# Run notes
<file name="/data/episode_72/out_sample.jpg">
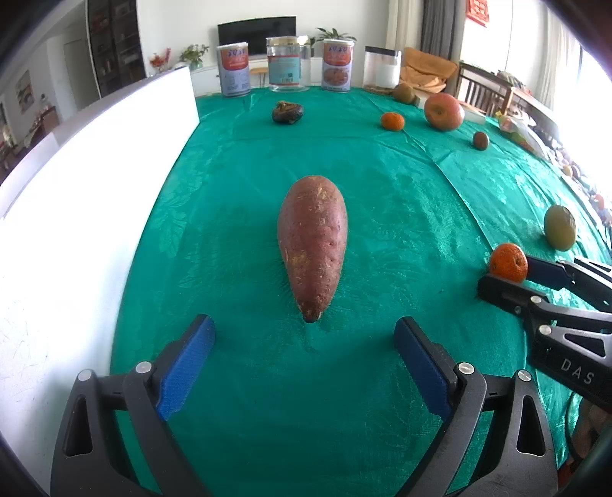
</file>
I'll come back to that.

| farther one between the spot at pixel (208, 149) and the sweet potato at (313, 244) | the spot at pixel (208, 149) |
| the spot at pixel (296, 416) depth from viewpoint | 9 cm |
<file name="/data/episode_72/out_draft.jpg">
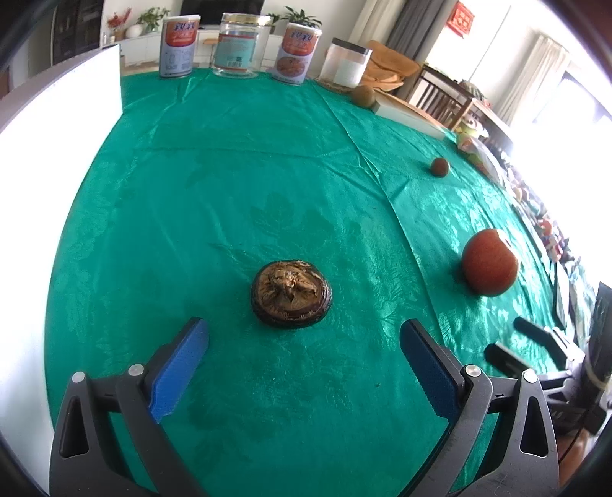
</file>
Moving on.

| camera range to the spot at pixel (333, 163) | 23 cm |
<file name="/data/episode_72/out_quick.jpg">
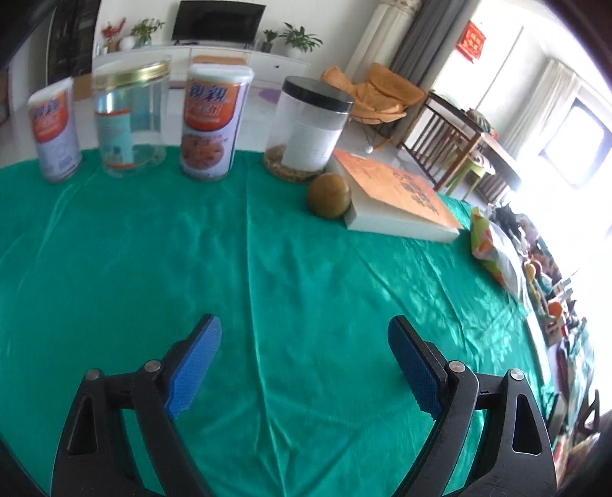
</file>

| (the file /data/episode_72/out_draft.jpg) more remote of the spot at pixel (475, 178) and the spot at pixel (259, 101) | the spot at pixel (475, 178) |
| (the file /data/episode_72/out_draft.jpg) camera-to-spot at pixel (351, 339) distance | 13 cm |
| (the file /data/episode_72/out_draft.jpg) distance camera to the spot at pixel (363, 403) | 11 cm |
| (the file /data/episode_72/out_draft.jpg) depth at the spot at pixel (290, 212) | 17 cm |
